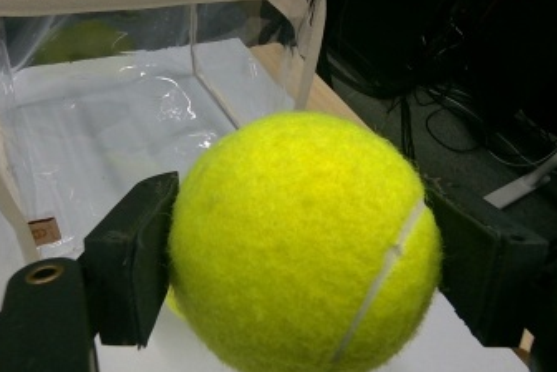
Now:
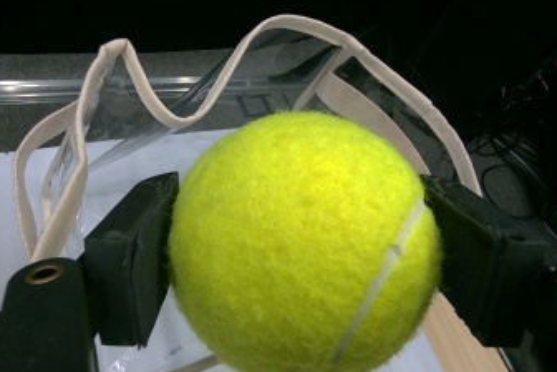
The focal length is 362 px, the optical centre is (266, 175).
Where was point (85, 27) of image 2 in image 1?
hidden
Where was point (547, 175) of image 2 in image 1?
[481, 109]
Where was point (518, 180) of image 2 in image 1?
[458, 120]
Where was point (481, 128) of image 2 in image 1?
[415, 82]
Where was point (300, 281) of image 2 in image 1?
moved
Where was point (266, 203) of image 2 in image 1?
moved
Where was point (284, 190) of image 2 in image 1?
moved
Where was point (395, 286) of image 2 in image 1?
moved
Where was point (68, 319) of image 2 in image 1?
on the gripper
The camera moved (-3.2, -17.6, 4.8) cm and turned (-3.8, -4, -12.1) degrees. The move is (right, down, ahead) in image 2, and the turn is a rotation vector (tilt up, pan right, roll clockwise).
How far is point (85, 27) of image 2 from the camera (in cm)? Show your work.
Same point in image 1: hidden, so can't triangulate
Depth: about 112.8 cm
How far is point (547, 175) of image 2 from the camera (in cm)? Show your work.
Same point in image 1: (481, 109)
Lens distortion: small
Without the rotation = (481, 109) rotated by (3.8, 4, 12.1) degrees = (532, 133)
Disparity in y = 133 - 175 = -42 px
Pixels from centre = 133 - 175 = -42 px
Depth = (focal length * move down - pixels from centre * move ahead) / disparity = (362 * (-17.6) - (-42) * 4.8) / (-42) = (-6371.2 - (-201.6)) / (-42) = -6169.6 / (-42) = 146.9 cm
